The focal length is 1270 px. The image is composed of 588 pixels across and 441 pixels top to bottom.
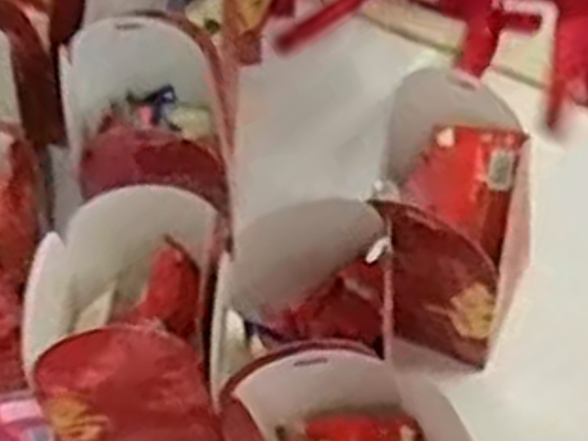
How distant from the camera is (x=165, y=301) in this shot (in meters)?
0.59

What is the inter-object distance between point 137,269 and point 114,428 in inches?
3.06

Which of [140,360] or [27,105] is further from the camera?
[27,105]

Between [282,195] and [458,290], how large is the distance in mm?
164

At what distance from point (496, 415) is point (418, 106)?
6.17 inches

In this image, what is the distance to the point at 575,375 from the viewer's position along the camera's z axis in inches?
25.31

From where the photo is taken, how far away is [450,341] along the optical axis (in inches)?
24.60

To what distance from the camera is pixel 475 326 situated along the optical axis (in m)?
0.61

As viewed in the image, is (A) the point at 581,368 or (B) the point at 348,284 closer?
(B) the point at 348,284

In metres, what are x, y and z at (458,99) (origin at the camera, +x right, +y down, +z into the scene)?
(0.078, -0.058, 0.607)

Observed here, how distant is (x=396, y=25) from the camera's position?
787 millimetres

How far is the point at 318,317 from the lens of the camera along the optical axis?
57.9 centimetres

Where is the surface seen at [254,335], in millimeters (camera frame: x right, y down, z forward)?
(-17, 51, 558)

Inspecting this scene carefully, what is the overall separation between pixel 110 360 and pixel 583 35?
10.89 inches

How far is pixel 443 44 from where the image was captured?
0.77 m

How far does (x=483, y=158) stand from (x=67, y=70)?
22.7 cm

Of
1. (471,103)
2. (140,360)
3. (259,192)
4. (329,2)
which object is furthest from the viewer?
(329,2)

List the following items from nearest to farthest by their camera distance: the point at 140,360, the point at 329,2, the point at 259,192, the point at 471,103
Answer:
the point at 140,360
the point at 471,103
the point at 259,192
the point at 329,2

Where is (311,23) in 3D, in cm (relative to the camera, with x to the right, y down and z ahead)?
(1.1, -12.3, 79.5)

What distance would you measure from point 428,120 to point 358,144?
0.11m

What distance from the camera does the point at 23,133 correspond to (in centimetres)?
60.6

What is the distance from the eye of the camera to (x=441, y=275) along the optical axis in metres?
0.59
